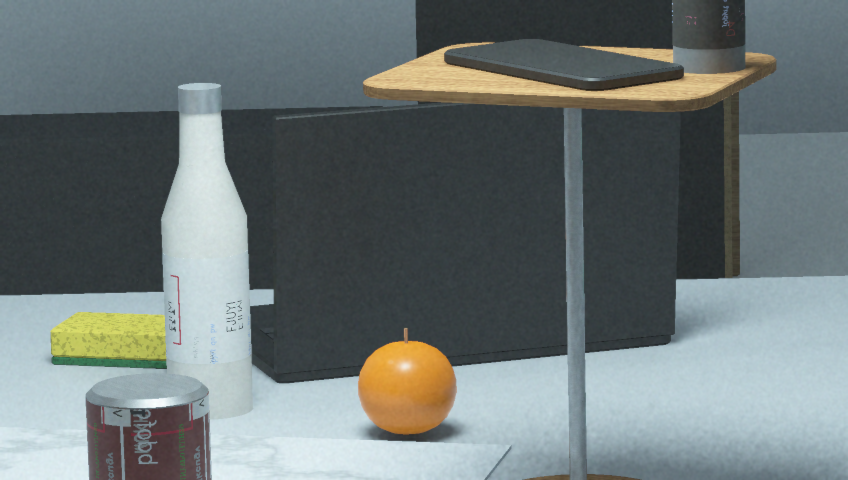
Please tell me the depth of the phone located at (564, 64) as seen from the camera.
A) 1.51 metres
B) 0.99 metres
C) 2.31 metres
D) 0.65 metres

C

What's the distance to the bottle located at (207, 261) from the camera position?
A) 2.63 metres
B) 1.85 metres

A

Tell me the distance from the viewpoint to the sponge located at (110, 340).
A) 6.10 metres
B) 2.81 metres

B

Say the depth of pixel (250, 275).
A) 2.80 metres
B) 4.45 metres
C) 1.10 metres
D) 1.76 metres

B

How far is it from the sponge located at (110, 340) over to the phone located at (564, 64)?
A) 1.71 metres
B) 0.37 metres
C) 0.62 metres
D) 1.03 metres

C

